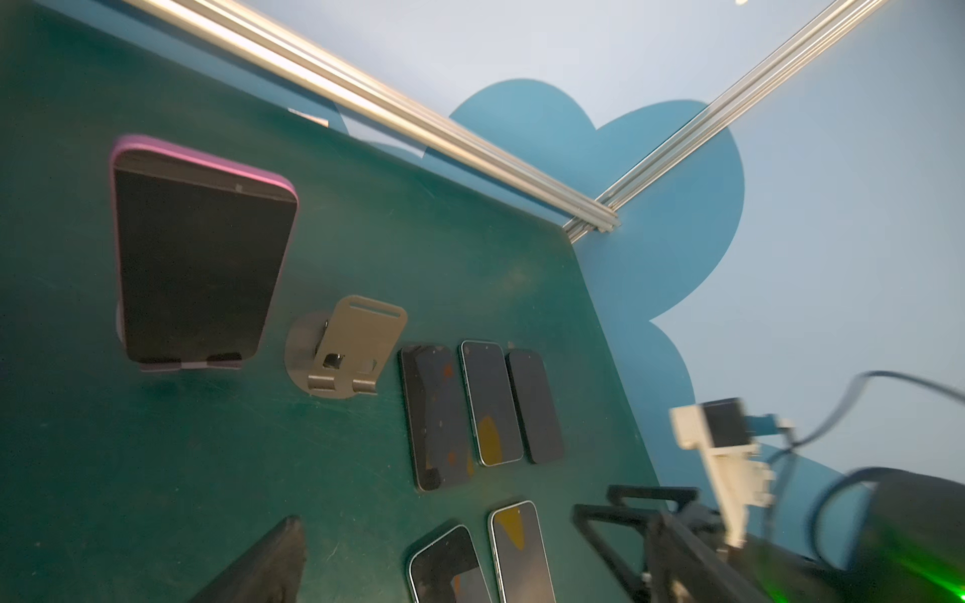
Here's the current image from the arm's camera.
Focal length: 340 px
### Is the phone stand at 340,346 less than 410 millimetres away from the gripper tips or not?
Yes.

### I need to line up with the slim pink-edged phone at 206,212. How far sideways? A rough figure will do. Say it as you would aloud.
Left one hundred twenty-five millimetres.

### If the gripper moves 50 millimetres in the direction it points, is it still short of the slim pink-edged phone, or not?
Yes.

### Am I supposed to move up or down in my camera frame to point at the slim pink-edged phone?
Up.

